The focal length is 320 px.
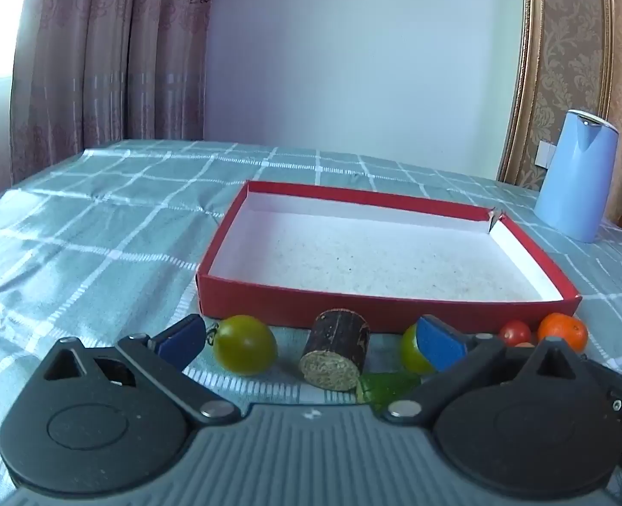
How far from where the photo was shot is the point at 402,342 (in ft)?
0.60

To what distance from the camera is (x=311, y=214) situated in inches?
14.11

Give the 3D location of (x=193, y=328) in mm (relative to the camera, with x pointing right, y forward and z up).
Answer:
(-48, 123, -31)

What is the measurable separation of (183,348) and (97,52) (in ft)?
3.11

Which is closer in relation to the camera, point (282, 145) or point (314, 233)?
point (314, 233)

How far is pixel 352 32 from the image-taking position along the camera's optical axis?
3.148ft

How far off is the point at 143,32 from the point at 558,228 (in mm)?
1230

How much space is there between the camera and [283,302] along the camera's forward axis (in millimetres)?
191

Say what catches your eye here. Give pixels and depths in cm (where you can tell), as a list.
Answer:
- orange (563, 332)
- dark cane stub (336, 355): 15.4 cm
- shallow red box (277, 308): 19.5 cm
- red cherry tomato (514, 333): 19.2 cm
- green tomato (244, 344): 15.2 cm

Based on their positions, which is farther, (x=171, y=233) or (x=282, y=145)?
(x=282, y=145)

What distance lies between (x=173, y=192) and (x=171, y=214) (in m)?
0.07

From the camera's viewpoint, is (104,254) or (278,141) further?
(278,141)

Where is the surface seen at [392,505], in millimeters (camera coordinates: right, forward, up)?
(13, 37, -40)

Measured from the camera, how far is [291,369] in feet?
0.58

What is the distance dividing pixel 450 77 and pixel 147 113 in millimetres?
1065

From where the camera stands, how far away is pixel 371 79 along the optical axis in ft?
3.37

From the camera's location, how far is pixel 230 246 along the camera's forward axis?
27.0 centimetres

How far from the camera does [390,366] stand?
0.18 m
